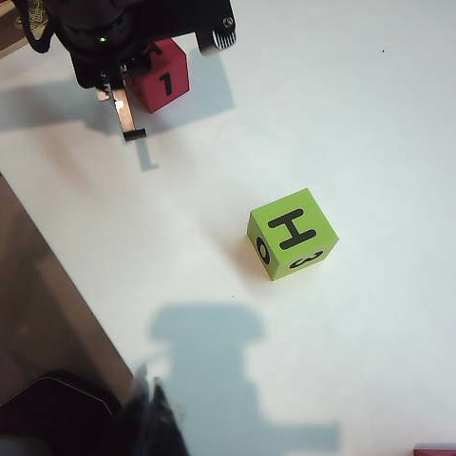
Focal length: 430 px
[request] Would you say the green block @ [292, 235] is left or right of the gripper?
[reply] Right
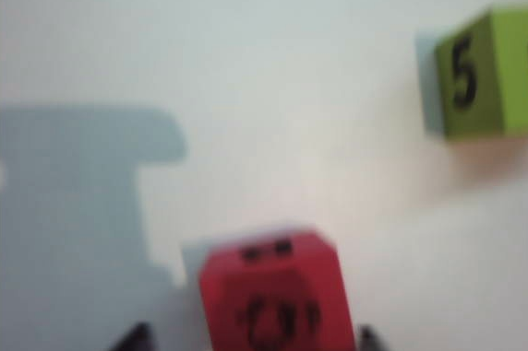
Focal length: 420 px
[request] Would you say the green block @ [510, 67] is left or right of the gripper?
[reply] Right
